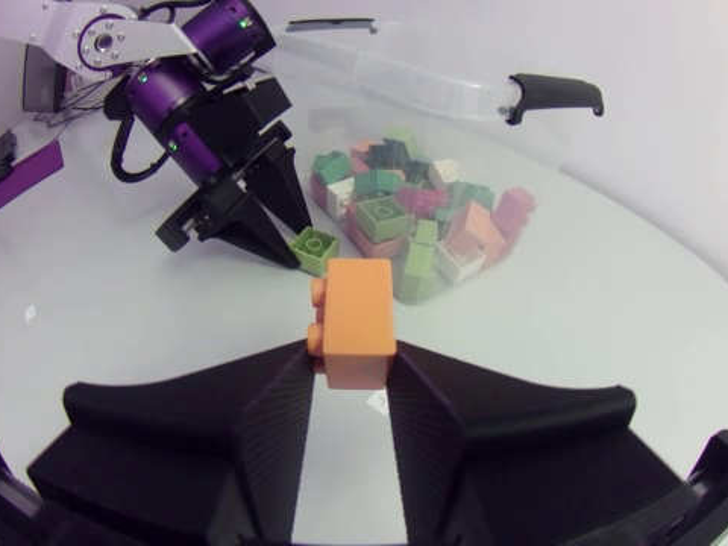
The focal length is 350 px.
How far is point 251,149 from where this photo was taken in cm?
23.9

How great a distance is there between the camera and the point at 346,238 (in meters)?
0.314

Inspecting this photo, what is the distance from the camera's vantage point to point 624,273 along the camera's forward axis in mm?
308

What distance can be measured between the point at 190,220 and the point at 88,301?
0.151 m

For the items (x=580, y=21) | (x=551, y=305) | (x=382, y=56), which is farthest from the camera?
(x=580, y=21)

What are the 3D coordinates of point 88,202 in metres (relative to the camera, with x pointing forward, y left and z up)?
(0.351, 0.373, 0.091)

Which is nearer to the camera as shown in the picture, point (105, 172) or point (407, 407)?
point (407, 407)

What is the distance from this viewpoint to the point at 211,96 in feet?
0.672

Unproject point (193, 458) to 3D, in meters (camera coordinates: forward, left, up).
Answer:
(0.038, 0.023, -0.026)

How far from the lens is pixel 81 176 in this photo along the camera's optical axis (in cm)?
40.2

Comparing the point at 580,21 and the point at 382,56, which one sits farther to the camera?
the point at 580,21

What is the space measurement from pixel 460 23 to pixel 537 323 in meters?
0.482

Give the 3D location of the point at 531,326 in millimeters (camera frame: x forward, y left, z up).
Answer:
(257, -137, -45)

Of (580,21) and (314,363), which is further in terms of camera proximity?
(580,21)

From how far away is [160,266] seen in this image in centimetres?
28.1

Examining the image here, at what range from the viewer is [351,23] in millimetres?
314

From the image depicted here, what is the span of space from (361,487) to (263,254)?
0.188 m

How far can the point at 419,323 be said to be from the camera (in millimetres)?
257

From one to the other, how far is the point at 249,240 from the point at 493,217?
0.611 feet

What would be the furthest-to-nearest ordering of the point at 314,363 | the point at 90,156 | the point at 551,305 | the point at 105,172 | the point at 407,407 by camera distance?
1. the point at 90,156
2. the point at 105,172
3. the point at 551,305
4. the point at 314,363
5. the point at 407,407

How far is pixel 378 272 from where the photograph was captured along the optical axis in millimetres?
101

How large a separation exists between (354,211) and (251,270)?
102 millimetres

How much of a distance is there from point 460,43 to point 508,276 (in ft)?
0.765
